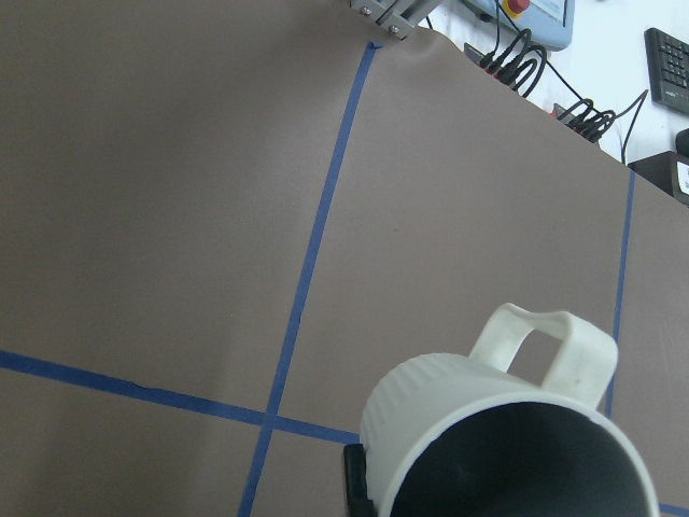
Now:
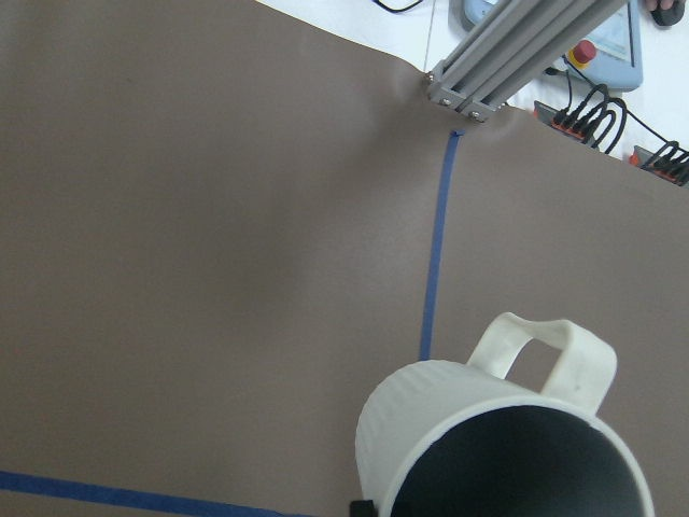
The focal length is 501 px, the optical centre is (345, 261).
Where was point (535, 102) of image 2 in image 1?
[465, 44]
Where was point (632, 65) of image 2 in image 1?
[563, 25]
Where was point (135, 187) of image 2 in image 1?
[15, 35]
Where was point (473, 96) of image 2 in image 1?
[393, 7]
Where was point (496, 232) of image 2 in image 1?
[402, 149]
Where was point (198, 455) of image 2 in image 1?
[60, 317]
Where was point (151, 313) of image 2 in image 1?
[20, 168]
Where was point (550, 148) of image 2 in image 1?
[467, 79]
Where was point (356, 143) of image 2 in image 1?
[268, 36]
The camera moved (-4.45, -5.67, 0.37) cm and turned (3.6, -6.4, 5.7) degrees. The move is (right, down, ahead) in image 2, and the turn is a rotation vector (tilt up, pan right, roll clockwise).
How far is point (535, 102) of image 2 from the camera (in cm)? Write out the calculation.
In image 1: (465, 44)
Lens distortion: small
With the camera's turn undone = (465, 44) rotated by (-3.6, 6.4, -5.7) degrees = (501, 61)
Parallax in y = 61 − 102 = -41 px
Pixels from centre = 61 − 261 = -200 px
Depth = (focal length × move down − pixels from centre × move ahead) ÷ parallax = (501 × (-5.67) − (-200) × 0.37) ÷ (-41) = (-2840.67 − (-74)) ÷ (-41) = -2766.67 ÷ (-41) = 67.5 cm
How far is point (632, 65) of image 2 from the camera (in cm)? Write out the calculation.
In image 1: (563, 25)
Lens distortion: small
With the camera's turn undone = (563, 25) rotated by (-3.6, 6.4, -5.7) degrees = (601, 27)
Parallax in y = 27 − 65 = -38 px
Pixels from centre = 27 − 261 = -234 px
Depth = (focal length × move down − pixels from centre × move ahead) ÷ parallax = (501 × (-5.67) − (-234) × 0.37) ÷ (-38) = (-2840.67 − (-86.58)) ÷ (-38) = -2754.09 ÷ (-38) = 72.5 cm
